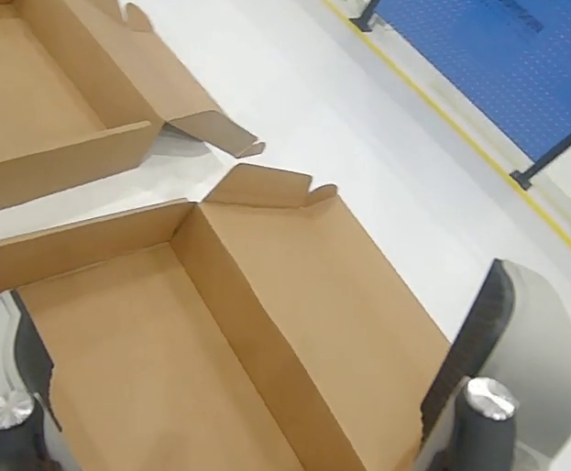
What's the distance from my viewpoint to the spot at pixel (110,403)? (in inches) -> 13
Which sits further from the lens, the spot at pixel (96,443) or the spot at pixel (377,141)? -> spot at pixel (377,141)
From the camera's point of view, is the spot at pixel (76,323) more than 6.2 in away? -> yep
